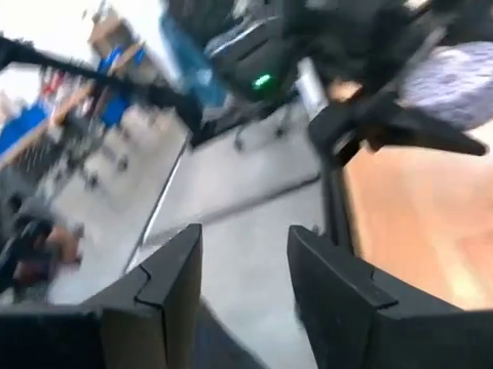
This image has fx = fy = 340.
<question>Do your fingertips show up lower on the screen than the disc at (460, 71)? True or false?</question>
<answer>true</answer>
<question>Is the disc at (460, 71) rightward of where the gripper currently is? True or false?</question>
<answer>true</answer>
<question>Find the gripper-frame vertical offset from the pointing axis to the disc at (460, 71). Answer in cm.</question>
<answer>4.8 up</answer>
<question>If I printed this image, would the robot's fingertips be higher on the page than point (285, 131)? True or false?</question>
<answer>false</answer>
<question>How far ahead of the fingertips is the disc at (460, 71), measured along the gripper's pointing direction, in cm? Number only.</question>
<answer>13.5</answer>
